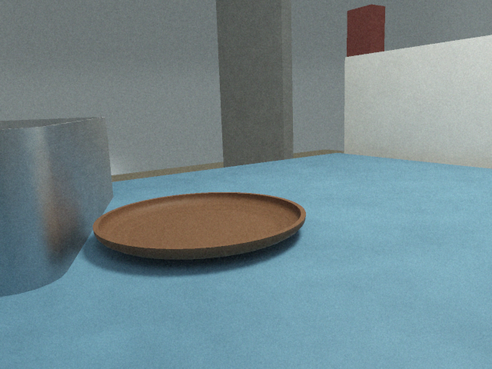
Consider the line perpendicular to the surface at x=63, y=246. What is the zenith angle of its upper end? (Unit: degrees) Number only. 90
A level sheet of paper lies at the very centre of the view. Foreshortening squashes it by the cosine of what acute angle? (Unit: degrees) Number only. 79
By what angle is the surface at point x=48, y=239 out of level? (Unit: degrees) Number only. 90
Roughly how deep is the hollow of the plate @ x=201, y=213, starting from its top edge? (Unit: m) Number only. 0.014
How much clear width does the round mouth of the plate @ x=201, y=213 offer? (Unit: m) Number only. 0.165
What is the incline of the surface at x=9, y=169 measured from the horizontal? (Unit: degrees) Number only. 90
